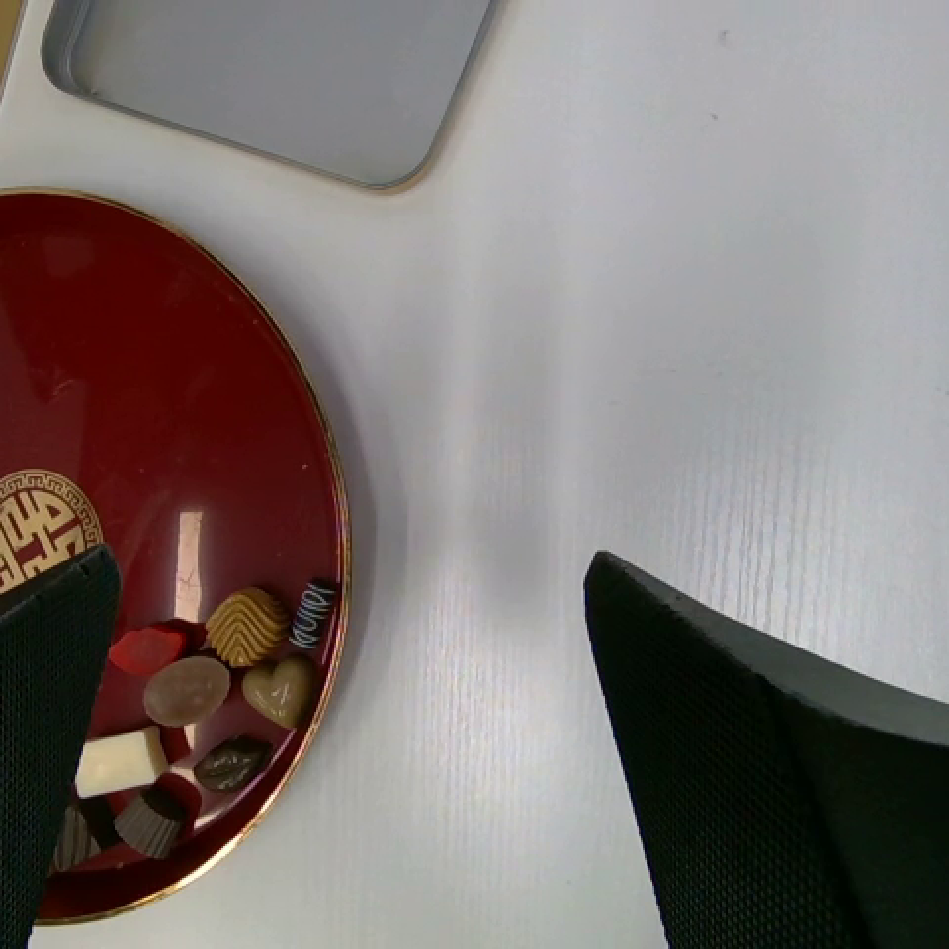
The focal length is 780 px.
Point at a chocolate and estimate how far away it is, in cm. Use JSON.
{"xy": [230, 766], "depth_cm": 30.3}
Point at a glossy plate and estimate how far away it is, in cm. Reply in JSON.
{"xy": [36, 350], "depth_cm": 34.2}
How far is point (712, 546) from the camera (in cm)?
27.4
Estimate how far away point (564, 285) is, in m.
0.289
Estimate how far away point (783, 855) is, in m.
0.080
